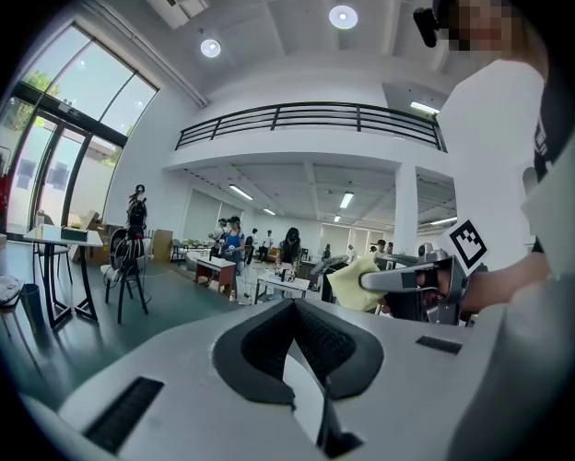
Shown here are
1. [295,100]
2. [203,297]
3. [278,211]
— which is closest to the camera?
[203,297]

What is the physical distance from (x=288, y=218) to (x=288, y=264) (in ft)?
13.002

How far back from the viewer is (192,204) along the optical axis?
419.9 cm

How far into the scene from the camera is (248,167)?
313.9 centimetres

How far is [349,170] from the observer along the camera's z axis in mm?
2526

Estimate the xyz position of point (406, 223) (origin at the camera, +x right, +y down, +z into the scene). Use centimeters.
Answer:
(150.4, -8.8, 143.2)

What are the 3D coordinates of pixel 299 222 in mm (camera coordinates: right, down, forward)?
(536, -339, 5960)

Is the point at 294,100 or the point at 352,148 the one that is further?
the point at 294,100

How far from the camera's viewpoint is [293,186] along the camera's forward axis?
3.879 meters

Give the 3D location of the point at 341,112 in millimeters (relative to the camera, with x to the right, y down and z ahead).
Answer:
(968, -2142, 1983)

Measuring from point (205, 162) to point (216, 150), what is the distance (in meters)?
0.450

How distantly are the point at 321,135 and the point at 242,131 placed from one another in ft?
5.570

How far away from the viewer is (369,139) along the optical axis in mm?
1608

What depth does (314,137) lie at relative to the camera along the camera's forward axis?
5.968ft

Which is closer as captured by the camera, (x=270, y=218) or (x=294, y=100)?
(x=294, y=100)

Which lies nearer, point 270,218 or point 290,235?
point 290,235

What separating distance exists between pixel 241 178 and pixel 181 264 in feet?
10.407

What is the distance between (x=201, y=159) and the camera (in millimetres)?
2429

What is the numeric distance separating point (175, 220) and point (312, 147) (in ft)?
14.127

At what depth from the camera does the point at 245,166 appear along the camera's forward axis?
311.8 centimetres

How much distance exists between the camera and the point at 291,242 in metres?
2.159

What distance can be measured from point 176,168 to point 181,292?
3.103 metres

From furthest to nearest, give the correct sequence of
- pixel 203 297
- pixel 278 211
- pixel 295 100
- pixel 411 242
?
1. pixel 278 211
2. pixel 295 100
3. pixel 203 297
4. pixel 411 242
